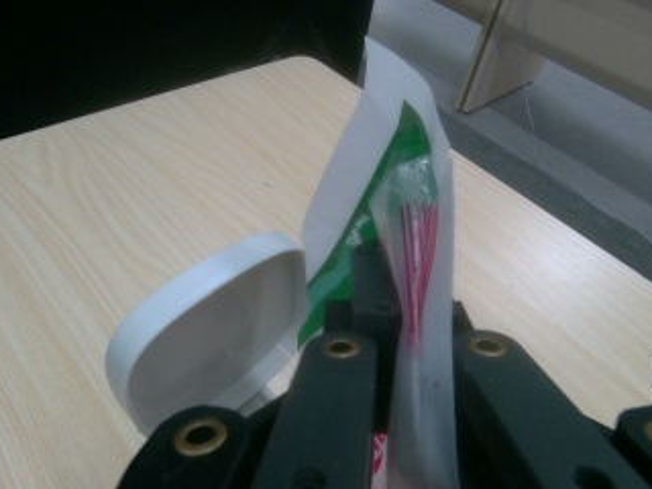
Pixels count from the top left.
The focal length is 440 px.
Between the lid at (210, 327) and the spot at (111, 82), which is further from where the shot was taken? spot at (111, 82)
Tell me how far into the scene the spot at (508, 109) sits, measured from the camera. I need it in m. 1.866
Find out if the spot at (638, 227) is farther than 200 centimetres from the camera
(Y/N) N
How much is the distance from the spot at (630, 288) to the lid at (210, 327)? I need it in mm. 392
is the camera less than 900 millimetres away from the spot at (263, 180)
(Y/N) Y
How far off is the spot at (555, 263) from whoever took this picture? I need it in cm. 39.2
